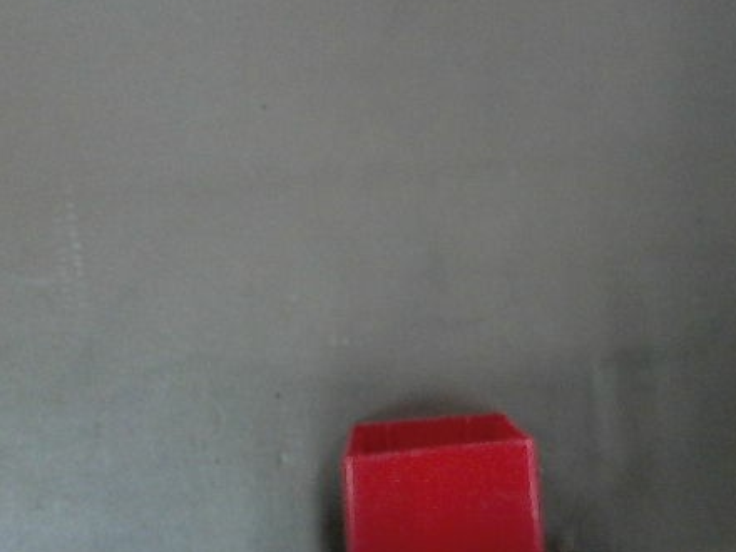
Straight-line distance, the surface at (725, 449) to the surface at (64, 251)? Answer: About 14.0 cm
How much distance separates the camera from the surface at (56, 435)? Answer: About 15.8 cm
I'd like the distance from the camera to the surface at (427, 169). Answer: About 15.9 cm
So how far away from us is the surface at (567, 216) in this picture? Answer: About 15.8 cm
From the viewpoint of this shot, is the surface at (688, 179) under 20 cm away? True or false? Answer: True
